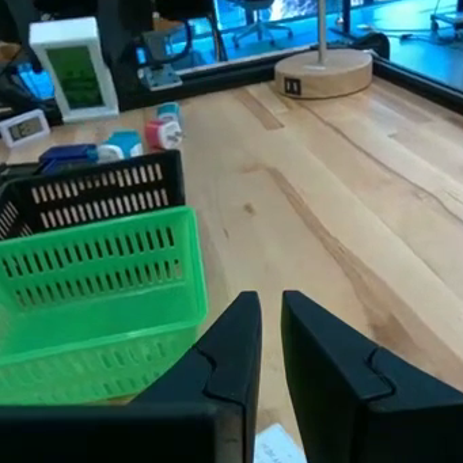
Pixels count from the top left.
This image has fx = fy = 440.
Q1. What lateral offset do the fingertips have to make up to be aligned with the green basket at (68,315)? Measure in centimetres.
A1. left 12.8

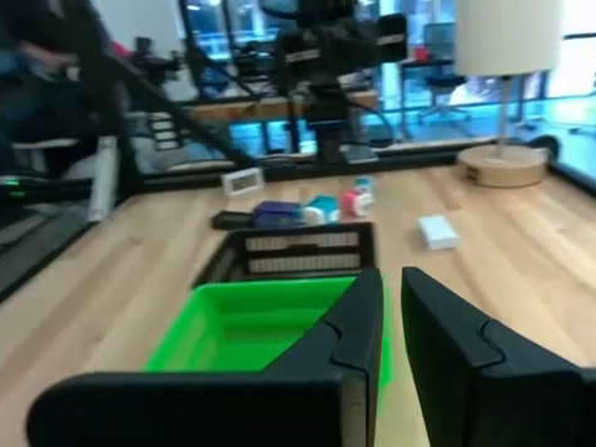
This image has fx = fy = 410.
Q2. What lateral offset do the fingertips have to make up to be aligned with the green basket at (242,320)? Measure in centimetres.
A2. left 10.8

